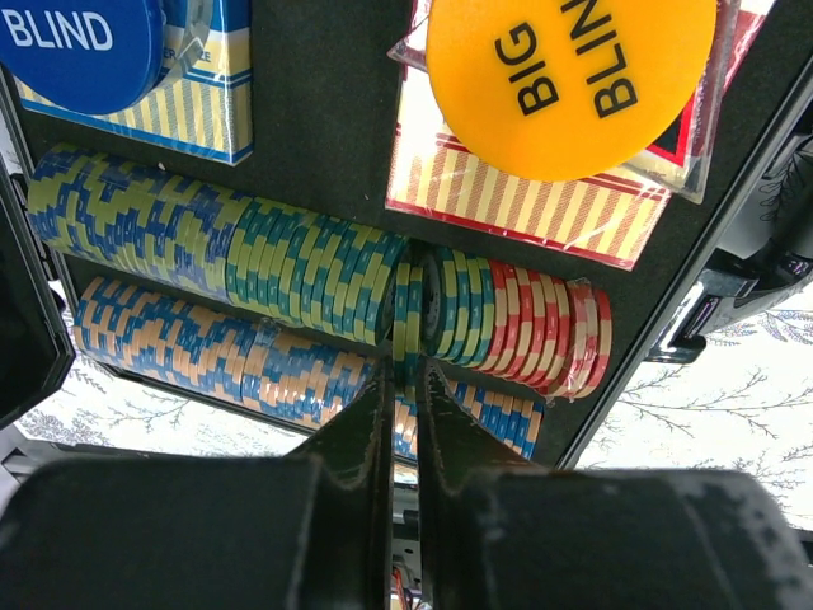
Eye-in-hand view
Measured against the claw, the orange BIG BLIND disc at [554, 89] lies right.
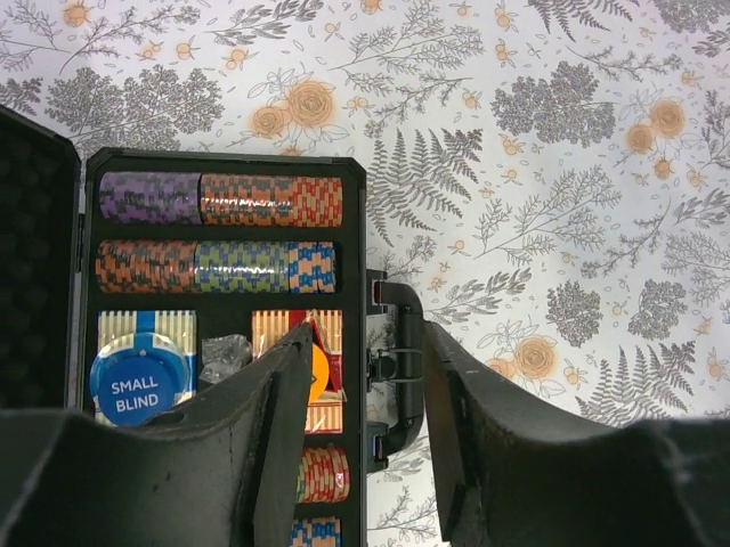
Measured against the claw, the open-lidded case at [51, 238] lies left.
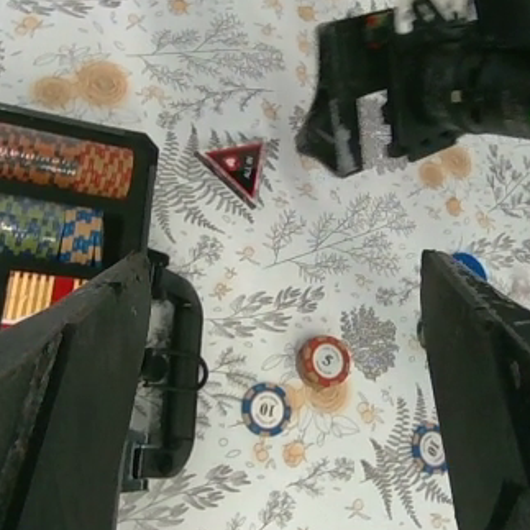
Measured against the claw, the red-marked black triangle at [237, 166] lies left.
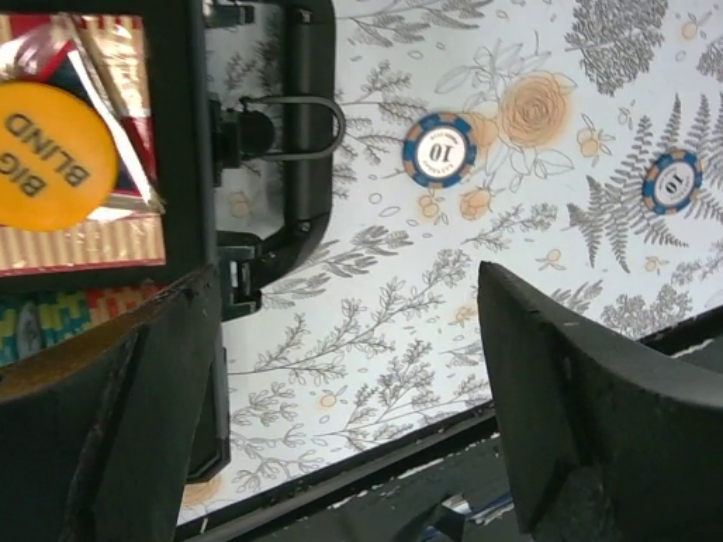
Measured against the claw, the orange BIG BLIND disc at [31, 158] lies left.
